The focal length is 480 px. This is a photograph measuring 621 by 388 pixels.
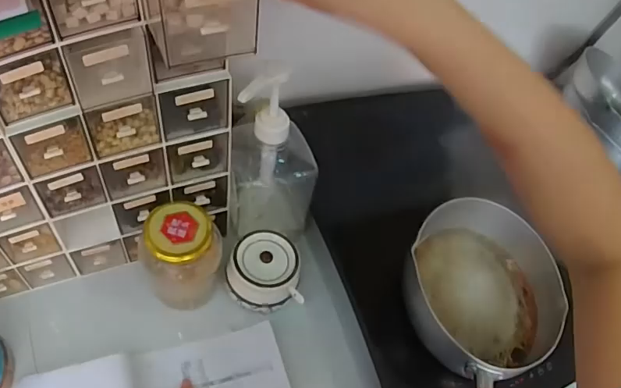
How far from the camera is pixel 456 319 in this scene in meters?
0.57

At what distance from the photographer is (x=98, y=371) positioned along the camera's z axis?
531 mm

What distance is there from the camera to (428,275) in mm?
612

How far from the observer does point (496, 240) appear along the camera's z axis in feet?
2.22

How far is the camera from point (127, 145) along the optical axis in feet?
1.59

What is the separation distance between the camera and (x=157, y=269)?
555mm

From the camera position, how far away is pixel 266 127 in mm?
563
